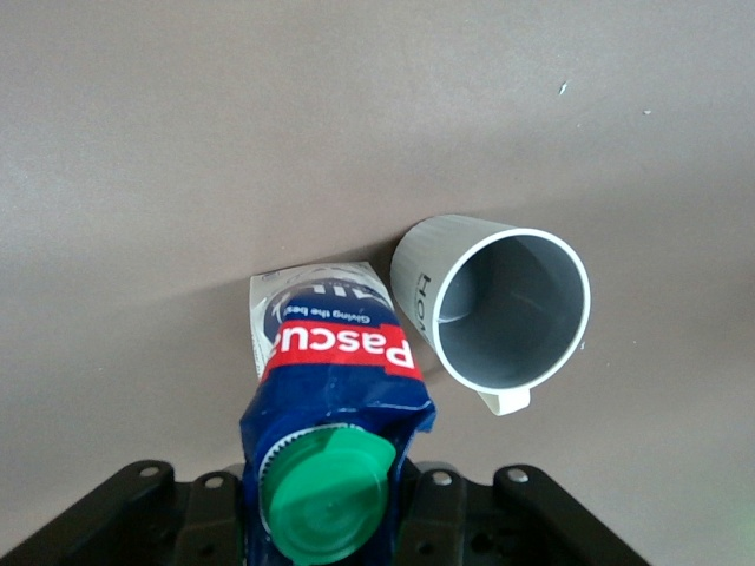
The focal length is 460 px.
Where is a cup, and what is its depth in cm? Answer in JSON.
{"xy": [497, 294], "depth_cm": 29.9}
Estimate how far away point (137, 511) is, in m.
0.098
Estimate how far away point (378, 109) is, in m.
0.272
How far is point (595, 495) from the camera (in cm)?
39.1
